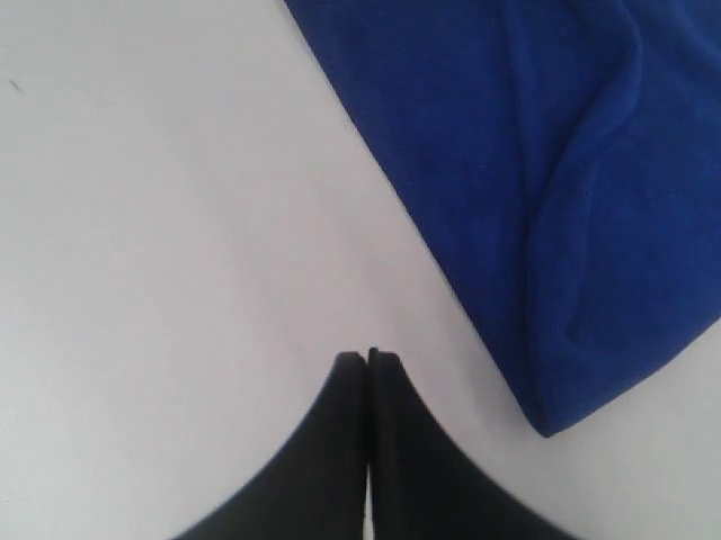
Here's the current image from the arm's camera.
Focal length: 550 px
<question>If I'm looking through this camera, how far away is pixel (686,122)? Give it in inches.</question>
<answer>11.9 inches</answer>
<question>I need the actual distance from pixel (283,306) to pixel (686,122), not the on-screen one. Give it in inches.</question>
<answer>9.3 inches</answer>
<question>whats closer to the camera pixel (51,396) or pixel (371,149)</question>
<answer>pixel (51,396)</answer>
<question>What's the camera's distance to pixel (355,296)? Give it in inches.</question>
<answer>10.5 inches</answer>
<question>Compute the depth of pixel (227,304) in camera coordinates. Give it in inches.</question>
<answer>10.0 inches</answer>
